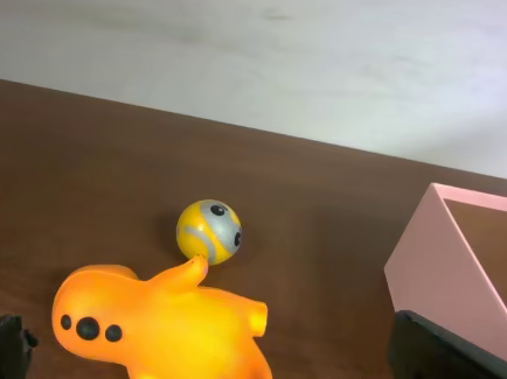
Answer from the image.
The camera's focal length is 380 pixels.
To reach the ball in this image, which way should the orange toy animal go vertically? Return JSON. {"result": "up"}
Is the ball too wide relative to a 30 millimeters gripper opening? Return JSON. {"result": true}
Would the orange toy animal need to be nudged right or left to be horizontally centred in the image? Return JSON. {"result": "right"}
